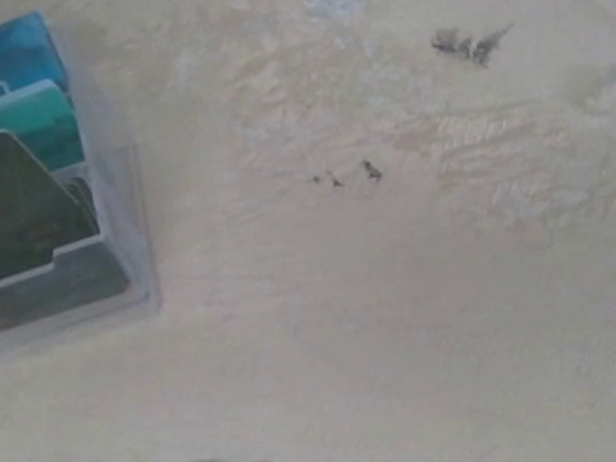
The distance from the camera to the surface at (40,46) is 0.319 meters.
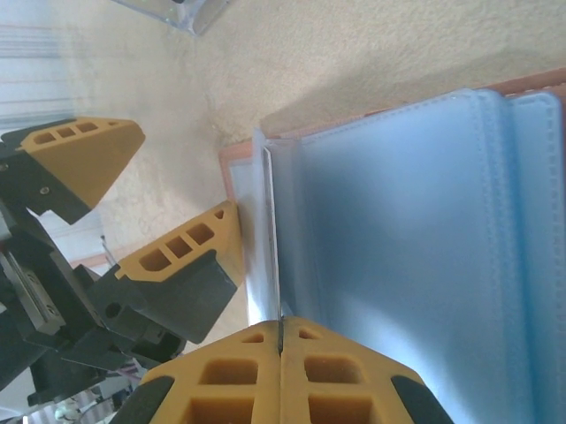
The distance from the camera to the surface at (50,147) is 0.191 meters.
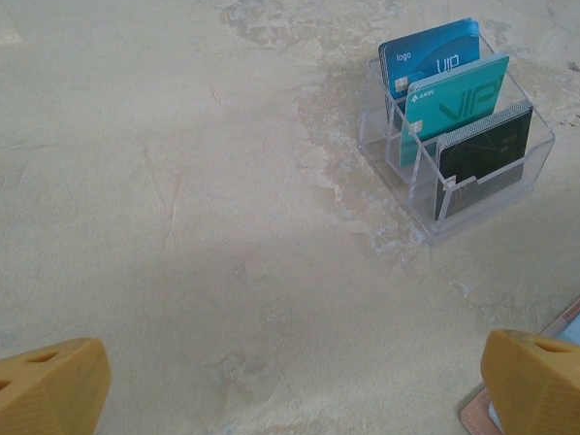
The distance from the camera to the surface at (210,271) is 0.237 meters.
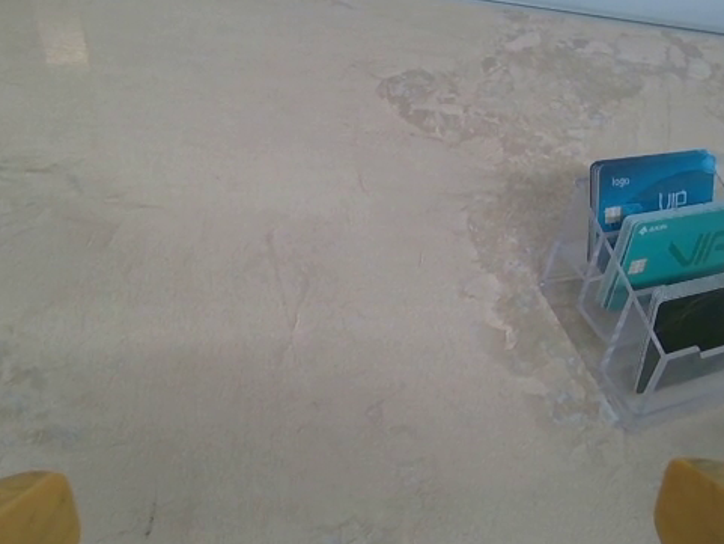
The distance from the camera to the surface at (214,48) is 0.424 meters.
